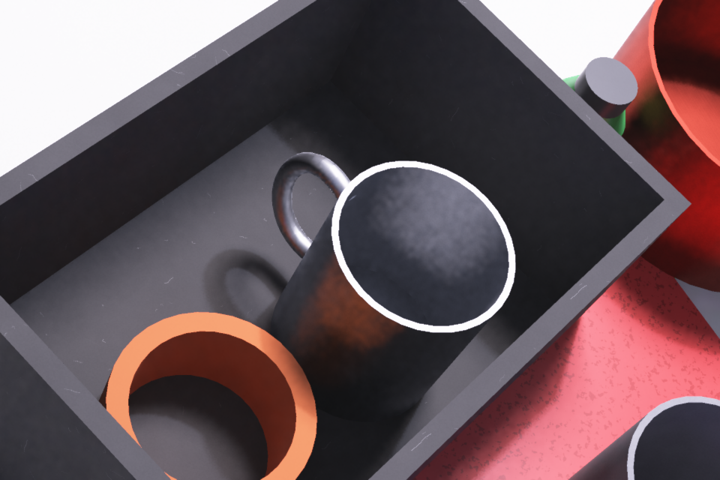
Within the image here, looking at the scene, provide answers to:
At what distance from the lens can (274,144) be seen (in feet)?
2.633

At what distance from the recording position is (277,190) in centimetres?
73.0

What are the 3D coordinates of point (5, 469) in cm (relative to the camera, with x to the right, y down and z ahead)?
(-15.4, 10.0, 65.2)

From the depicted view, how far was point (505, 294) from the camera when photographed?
676 mm

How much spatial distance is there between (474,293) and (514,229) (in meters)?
0.087

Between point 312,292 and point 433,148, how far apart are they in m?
0.154

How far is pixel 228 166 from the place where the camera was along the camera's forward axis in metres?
0.786

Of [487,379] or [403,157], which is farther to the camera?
[403,157]

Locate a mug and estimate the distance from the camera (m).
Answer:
[403,265], 0.765 m

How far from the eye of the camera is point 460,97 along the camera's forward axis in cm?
77.2

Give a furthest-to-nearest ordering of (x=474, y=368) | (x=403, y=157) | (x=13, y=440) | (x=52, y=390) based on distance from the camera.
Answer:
1. (x=403, y=157)
2. (x=474, y=368)
3. (x=13, y=440)
4. (x=52, y=390)

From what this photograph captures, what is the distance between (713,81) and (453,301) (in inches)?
11.24

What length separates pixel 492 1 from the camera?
2.992 feet

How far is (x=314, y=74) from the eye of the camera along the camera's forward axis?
80.2cm

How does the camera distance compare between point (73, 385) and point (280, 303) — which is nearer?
point (73, 385)

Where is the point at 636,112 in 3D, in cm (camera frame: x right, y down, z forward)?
(14.9, -6.9, 80.7)

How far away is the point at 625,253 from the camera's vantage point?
690 mm

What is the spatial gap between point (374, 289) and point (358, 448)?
0.288 feet
